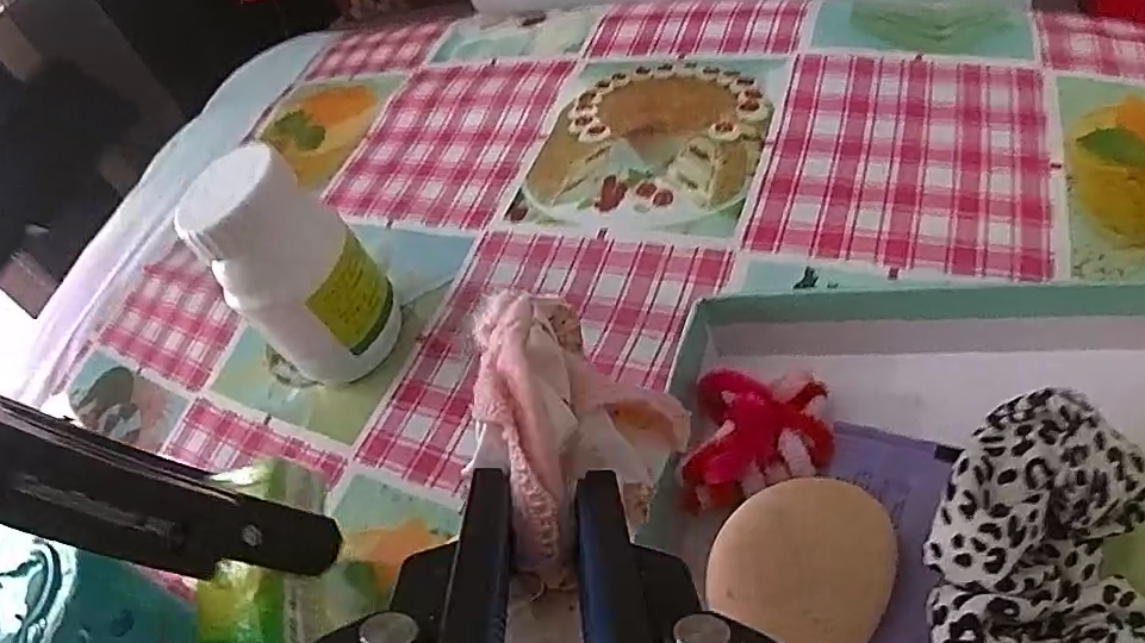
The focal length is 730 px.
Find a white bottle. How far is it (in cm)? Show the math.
Pixel: (292, 267)
Edges: (242, 316), (341, 219)
Size in the image = sqrt((341 - 242)^2 + (316 - 219)^2) = 139 px
Actual size: about 5.6 cm
Distance = focal length * actual size / size in the image = 730 * 5.6 / 139 = 29.4 cm
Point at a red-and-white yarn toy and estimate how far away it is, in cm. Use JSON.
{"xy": [775, 434], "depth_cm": 19.9}
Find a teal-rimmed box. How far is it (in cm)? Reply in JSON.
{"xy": [748, 325], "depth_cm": 23.3}
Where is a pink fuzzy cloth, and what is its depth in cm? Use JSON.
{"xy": [564, 417], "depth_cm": 11.8}
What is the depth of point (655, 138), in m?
0.34
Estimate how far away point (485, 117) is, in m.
0.40
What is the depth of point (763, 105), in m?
0.32
